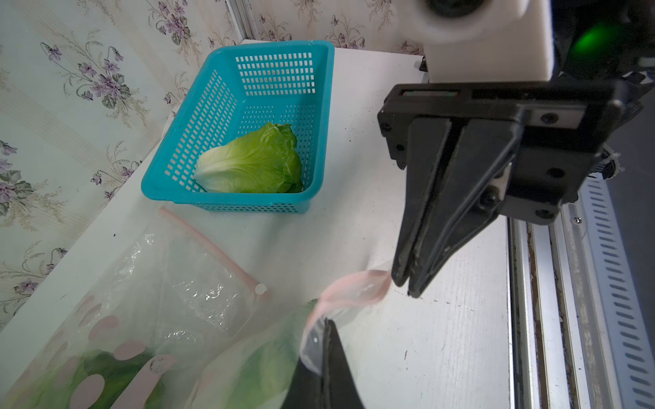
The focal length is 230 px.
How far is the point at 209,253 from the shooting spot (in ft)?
1.253

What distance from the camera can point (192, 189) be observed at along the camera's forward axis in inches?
15.65

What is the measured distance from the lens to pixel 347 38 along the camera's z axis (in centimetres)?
68.4

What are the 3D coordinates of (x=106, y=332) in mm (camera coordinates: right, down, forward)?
(-239, 135, 252)

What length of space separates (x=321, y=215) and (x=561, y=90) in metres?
0.322

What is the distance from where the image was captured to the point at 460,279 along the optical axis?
328 mm

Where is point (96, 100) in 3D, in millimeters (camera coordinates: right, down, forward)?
(-432, -181, 437)

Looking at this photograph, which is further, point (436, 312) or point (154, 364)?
point (436, 312)

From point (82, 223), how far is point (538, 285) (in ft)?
2.552

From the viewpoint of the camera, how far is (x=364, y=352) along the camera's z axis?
0.976ft

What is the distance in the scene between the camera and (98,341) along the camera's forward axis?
247 mm

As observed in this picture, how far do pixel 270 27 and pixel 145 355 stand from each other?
0.828 meters

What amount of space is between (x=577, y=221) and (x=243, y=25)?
93.1 cm

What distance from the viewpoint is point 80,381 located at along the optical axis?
0.220 m

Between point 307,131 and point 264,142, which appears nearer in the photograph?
point 264,142

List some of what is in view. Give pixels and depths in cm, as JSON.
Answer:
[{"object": "blue basket", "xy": [213, 117], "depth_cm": 46.0}]

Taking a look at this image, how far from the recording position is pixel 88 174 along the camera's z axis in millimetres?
443

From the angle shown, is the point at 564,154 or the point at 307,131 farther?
the point at 307,131
